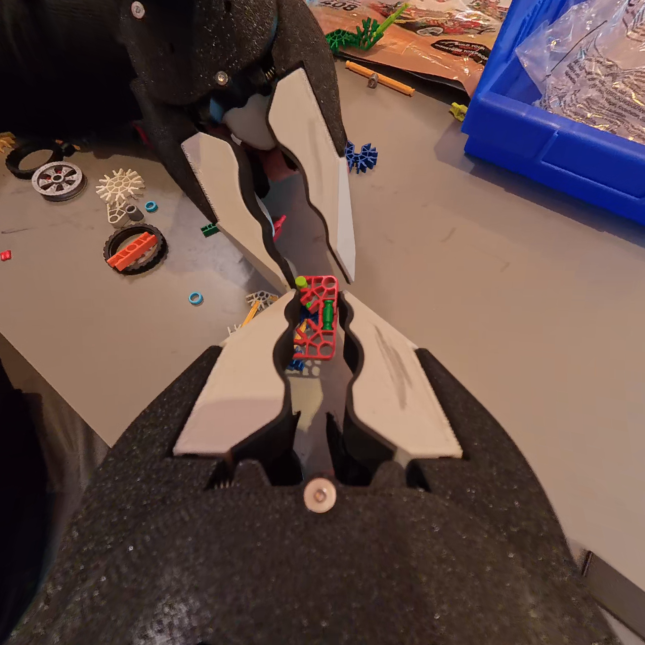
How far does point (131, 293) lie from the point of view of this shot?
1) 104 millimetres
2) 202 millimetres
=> 2) 202 millimetres
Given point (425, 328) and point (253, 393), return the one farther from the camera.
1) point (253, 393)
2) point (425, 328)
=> 2) point (425, 328)
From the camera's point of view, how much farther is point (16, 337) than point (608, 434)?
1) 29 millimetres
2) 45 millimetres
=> 1) 29 millimetres
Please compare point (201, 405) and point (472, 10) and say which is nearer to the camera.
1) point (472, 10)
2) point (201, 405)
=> 2) point (201, 405)
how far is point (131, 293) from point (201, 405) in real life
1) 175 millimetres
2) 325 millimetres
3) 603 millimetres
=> 1) 175 millimetres
